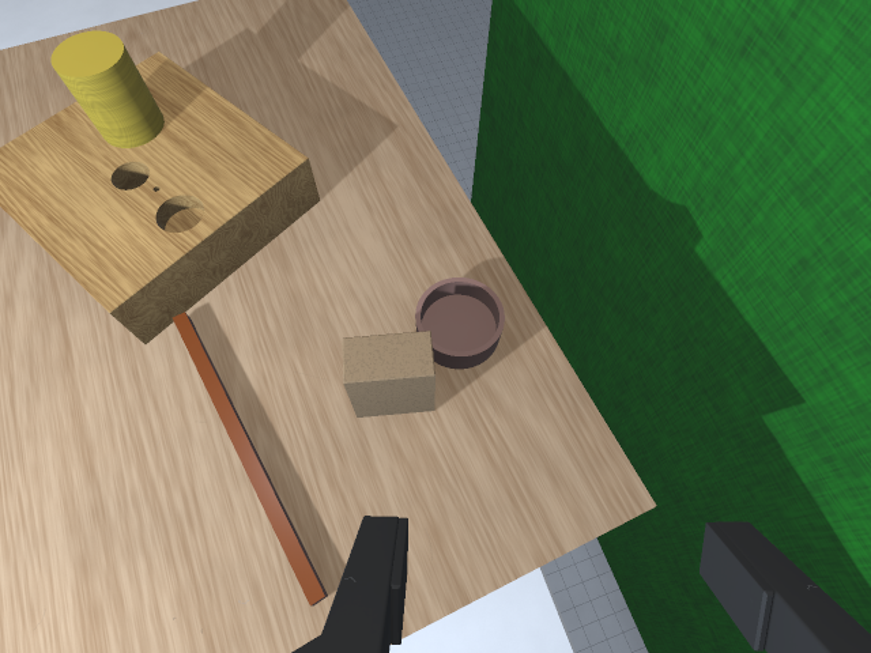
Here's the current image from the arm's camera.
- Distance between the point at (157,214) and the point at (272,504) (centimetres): 22.5
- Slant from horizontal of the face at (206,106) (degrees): 0
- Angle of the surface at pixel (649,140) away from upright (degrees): 0
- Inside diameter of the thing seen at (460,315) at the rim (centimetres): 5.7
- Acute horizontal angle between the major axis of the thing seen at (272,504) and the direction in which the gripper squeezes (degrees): 56
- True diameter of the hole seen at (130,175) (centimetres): 2.8
